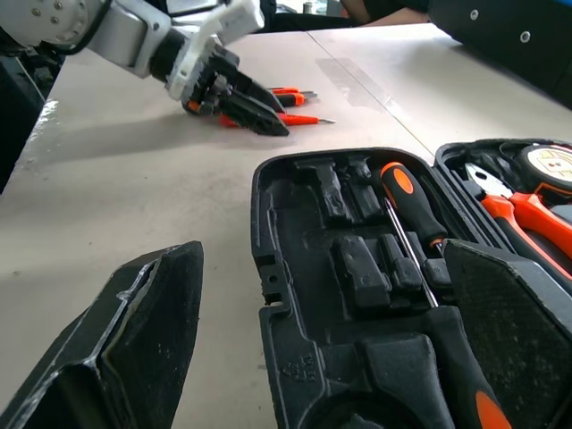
Q1. What distance is the spot at (x=478, y=348) from the camera at? Tell me briefly.
A1. Estimated at 0.082 meters.

Q2. Depth estimate for the spot at (x=150, y=130), please. Answer in a sentence.
A2. The spot at (x=150, y=130) sits about 0.369 meters away.

Q3. How far off is the spot at (x=494, y=79) from whoever took this picture? Answer in a sentence.
A3. I'd say 0.450 meters.

Q4. I need to know which is nearer the camera, the spot at (x=340, y=396) or the spot at (x=391, y=96). Answer in a sentence.
A4. That would be the spot at (x=340, y=396).

Q5. Please tell me the depth of the spot at (x=302, y=142) as seen from the camera. Tell me briefly.
A5. Around 0.346 meters.

Q6. So how far away from us is the spot at (x=315, y=56) in this picture? Tell me briefly.
A6. Somewhere near 0.514 meters.

Q7. Determine the distance from the spot at (x=302, y=142) to the spot at (x=315, y=56). Tell me briefly.
A7. Just about 0.235 meters.

